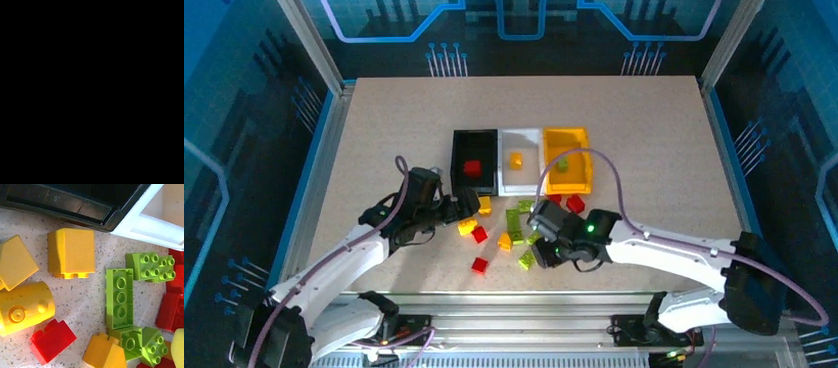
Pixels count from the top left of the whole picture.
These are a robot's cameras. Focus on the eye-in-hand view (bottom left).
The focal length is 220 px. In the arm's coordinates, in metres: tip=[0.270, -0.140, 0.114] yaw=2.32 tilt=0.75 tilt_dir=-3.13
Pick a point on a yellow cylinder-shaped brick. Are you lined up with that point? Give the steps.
Yellow cylinder-shaped brick: at (19, 308)
Where the gripper would land, going straight down: (13, 312)
Offset right in the picture ≈ 0.005 m
Offset up in the picture ≈ 0.002 m
Picture right, in the arm's axes = (cos(yaw), sin(yaw)) = (cos(2.32), sin(2.32)) = (-0.681, 0.732)
Picture up, in the arm's axes = (-sin(yaw), cos(yaw)) = (-0.732, -0.681)
Move = offset right × picture right + offset up × picture up = 0.005 × (-0.681, 0.732) + 0.002 × (-0.732, -0.681) = (-0.005, 0.002) m
Target = tip + move = (0.270, -0.140) + (-0.005, 0.002) = (0.265, -0.138) m
Distance to move = √((-0.005)² + 0.002²) = 0.005 m
Lined up (within 0.02 m)? 0.005 < 0.02, so yes
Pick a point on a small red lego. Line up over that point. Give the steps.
Small red lego: at (53, 340)
Where the gripper would land, going straight down: (13, 312)
Offset right in the picture ≈ 0.032 m
Offset up in the picture ≈ -0.026 m
Picture right, in the arm's axes = (cos(yaw), sin(yaw)) = (cos(2.32), sin(2.32)) = (-0.681, 0.732)
Picture up, in the arm's axes = (-sin(yaw), cos(yaw)) = (-0.732, -0.681)
Move = offset right × picture right + offset up × picture up = 0.032 × (-0.681, 0.732) + (-0.026) × (-0.732, -0.681) = (-0.003, 0.041) m
Target = tip + move = (0.270, -0.140) + (-0.003, 0.041) = (0.267, -0.099) m
Distance to move = √((-0.003)² + 0.041²) = 0.041 m
Lined up to begin with (within 0.02 m)? 0.041 ≥ 0.02, so no
